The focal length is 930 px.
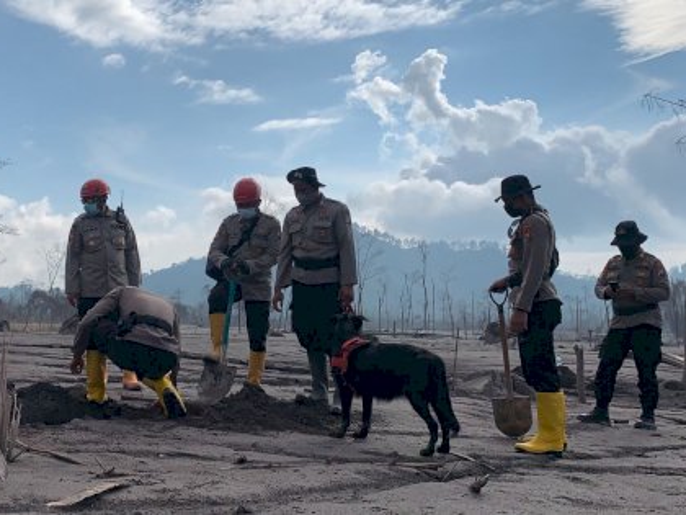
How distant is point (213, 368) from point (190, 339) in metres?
19.6

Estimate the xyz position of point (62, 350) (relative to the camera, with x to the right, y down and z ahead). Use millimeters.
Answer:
(-4971, 1654, 16184)

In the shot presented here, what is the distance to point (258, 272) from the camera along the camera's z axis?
26.5 ft

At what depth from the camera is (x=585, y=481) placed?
5100 millimetres

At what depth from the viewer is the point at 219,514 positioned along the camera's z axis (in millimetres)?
3832

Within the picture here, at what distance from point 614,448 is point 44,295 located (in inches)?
1475

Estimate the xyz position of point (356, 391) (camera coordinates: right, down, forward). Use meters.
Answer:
(0.09, 0.91, 6.32)

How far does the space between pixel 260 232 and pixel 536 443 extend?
3.26 m

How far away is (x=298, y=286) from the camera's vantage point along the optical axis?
24.9 ft

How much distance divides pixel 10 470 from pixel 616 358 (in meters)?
5.80

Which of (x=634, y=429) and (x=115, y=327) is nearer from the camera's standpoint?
(x=115, y=327)

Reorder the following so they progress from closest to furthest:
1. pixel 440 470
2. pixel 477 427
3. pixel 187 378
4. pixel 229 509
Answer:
pixel 229 509
pixel 440 470
pixel 477 427
pixel 187 378

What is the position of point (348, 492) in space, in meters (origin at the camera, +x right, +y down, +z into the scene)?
(0.03, 1.13, 4.46)

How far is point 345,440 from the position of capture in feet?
20.5

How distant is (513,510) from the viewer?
4.18 meters

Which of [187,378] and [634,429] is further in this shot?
[187,378]

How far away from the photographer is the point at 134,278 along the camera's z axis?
8.82 metres

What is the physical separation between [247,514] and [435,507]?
87 cm

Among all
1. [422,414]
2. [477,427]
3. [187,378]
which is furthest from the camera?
[187,378]

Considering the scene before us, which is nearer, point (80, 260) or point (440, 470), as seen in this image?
point (440, 470)

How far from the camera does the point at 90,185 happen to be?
8276 mm

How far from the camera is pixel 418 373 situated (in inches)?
240

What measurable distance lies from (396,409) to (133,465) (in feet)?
11.8
